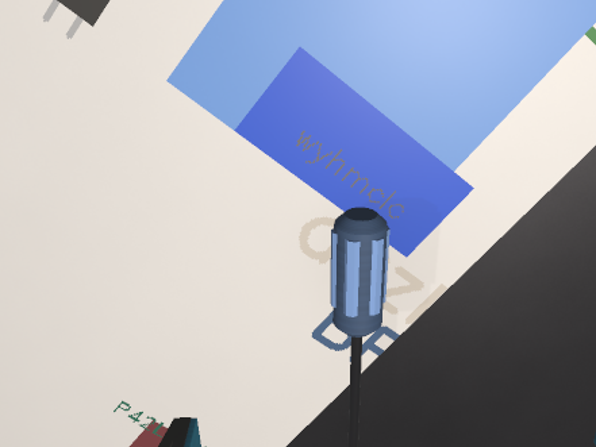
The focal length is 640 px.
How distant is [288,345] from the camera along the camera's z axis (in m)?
0.217

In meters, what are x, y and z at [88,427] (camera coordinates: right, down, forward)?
(-0.075, 0.074, 0.232)

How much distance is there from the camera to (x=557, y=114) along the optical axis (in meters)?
0.181

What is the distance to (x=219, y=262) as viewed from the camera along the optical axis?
203 millimetres

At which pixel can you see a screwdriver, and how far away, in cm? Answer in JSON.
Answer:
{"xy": [357, 300], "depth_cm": 19.0}

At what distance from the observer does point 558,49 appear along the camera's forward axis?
0.173 metres

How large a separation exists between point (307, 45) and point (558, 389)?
15.1 centimetres

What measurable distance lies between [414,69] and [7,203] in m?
0.126

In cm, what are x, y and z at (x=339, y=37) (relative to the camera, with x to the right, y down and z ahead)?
(1.1, -5.1, 17.2)

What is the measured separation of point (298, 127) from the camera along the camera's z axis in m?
0.183

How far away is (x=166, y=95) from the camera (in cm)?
18.0

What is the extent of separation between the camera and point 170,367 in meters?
0.221

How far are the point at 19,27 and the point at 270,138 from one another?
73 millimetres

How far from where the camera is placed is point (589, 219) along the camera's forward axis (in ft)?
0.643
